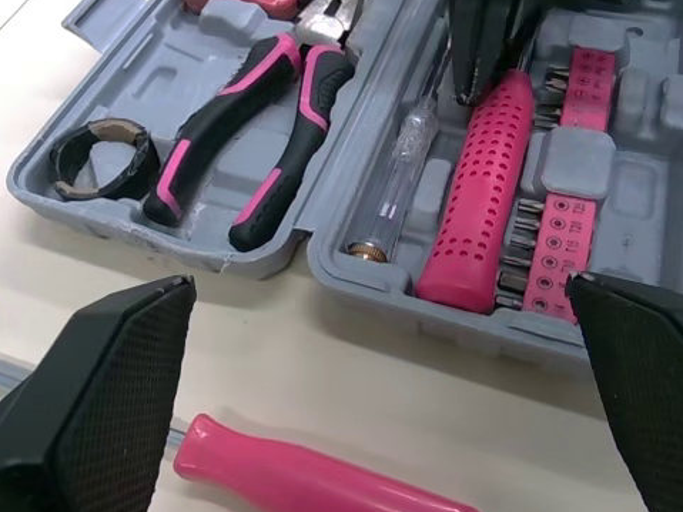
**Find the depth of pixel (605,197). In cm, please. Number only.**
18.3

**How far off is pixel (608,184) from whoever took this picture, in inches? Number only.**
7.2

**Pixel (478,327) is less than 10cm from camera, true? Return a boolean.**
false

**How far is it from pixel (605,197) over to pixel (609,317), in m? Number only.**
0.111

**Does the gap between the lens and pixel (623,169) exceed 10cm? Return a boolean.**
true

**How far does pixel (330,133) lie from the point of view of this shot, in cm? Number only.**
21.3

